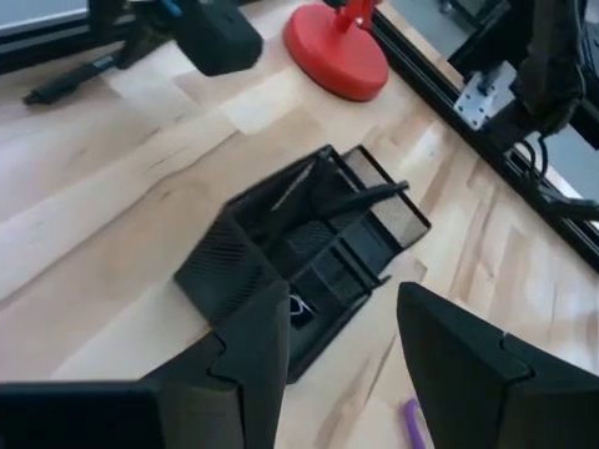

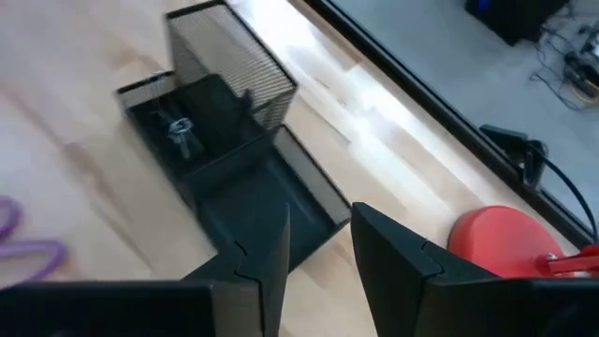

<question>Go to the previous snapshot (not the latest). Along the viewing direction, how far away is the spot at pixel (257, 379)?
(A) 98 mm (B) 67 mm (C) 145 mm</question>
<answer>B</answer>
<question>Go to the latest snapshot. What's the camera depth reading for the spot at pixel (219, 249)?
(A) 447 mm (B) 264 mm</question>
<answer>B</answer>
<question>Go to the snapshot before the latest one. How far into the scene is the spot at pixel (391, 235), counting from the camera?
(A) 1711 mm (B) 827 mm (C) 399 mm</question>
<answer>C</answer>
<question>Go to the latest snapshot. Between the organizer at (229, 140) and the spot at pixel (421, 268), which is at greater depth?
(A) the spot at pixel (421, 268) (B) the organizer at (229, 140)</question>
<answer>B</answer>
